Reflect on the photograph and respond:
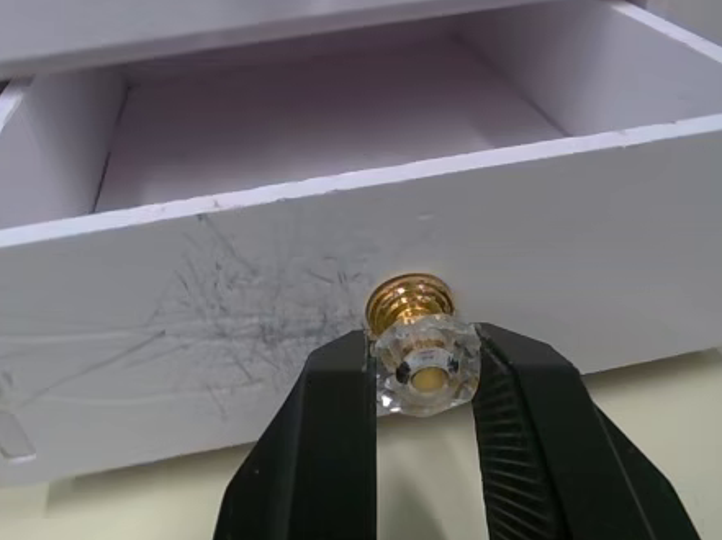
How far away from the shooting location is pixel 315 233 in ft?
0.298

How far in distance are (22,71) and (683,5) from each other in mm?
151

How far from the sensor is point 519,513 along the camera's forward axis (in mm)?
69

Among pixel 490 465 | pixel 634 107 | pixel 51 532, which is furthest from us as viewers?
pixel 634 107

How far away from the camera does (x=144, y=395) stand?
0.102m

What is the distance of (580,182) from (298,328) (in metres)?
0.047

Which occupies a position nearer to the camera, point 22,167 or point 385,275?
point 385,275

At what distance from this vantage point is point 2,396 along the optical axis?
98mm

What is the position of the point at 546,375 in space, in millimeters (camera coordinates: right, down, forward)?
(22, 13, 78)

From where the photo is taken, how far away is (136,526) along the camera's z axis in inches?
4.49

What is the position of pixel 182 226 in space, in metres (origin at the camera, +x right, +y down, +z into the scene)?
(-0.024, -0.006, 0.087)

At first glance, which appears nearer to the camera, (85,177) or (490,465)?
(490,465)

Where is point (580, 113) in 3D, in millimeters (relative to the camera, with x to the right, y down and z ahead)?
(57, -41, 168)

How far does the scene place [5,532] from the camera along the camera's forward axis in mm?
116

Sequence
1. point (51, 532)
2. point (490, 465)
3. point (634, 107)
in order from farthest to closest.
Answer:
point (634, 107) → point (51, 532) → point (490, 465)

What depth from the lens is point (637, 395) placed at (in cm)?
12.4

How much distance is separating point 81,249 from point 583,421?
0.067m

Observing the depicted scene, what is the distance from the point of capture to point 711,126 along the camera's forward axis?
0.093m

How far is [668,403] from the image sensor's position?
0.399ft

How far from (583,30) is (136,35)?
107 millimetres

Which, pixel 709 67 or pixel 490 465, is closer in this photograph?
pixel 490 465

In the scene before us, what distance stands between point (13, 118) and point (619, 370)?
0.420ft

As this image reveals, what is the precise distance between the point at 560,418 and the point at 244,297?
0.048 metres
